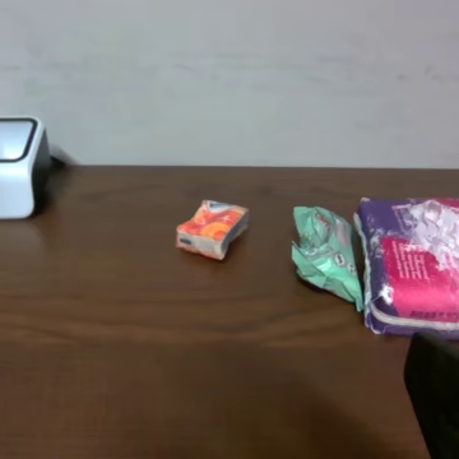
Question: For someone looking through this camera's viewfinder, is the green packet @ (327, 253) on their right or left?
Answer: Right.

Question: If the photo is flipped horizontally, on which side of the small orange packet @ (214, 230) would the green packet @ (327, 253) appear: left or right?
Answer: Left.

